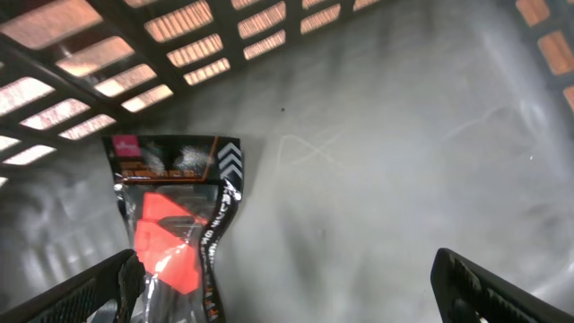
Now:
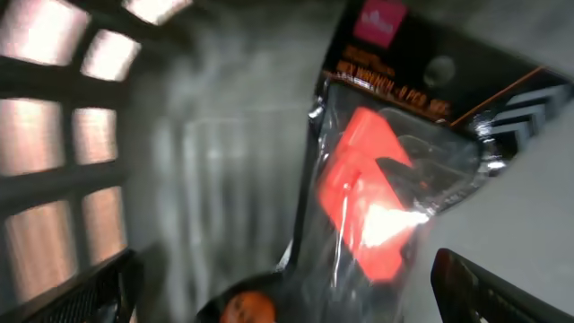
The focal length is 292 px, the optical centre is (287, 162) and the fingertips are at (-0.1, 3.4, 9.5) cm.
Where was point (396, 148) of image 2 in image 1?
[175, 207]
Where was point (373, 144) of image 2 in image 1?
[157, 211]
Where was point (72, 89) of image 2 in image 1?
out of view
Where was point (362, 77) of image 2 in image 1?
[140, 175]
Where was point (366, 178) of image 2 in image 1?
[153, 235]
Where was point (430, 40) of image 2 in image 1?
[163, 143]
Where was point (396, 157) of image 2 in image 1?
[176, 213]
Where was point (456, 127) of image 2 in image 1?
[204, 180]
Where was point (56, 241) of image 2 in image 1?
out of view
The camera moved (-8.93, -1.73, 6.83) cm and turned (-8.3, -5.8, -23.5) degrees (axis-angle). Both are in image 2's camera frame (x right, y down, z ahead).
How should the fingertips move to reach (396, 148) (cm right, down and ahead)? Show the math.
Match in image 1: (175, 207)
Lens distortion: small
With the camera's turn undone = (175, 207) rotated by (8.3, 5.8, 23.5) degrees = (207, 124)
Parallax in x = 207 - 396 = -189 px
Pixels from centre = 207 - 287 = -80 px
Depth = (focal length * move right - pixels from centre * move ahead) / parallax = (292 * (-8.93) - (-80) * 6.83) / (-189) = (-2607.56 - (-546.4)) / (-189) = -2061.16 / (-189) = 10.9 cm
Right of the camera = (x - centre x) * depth / focal length = (396 - 287) * 10.9 / 292 = 4.1 cm
Down from the camera = (y - centre y) * depth / focal length = (148 - 162) * 10.9 / 292 = -0.5 cm
From the fingertips = (right, down, depth) - fingertips = (4.1, -0.5, 10.9) - (-0.1, 3.4, 9.5) = (4.2, -3.9, 1.4) cm
Between the fingers? no
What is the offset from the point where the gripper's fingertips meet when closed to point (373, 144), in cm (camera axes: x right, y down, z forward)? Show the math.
Match in image 1: (157, 211)
Lens distortion: small
With the camera's turn undone = (157, 211) rotated by (8.3, 5.8, 23.5) degrees = (191, 121)
Parallax in x = 191 - 373 = -182 px
Pixels from centre = 191 - 287 = -96 px
Depth = (focal length * move right - pixels from centre * move ahead) / parallax = (292 * (-8.93) - (-96) * 6.83) / (-182) = (-2607.56 - (-655.68)) / (-182) = -1951.88 / (-182) = 10.7 cm
Right of the camera = (x - centre x) * depth / focal length = (373 - 287) * 10.7 / 292 = 3.2 cm
Down from the camera = (y - centre y) * depth / focal length = (144 - 162) * 10.7 / 292 = -0.7 cm
From the fingertips = (right, down, depth) - fingertips = (3.2, -0.7, 10.7) - (-0.1, 3.4, 9.5) = (3.3, -4.1, 1.2) cm
Between the fingers? no
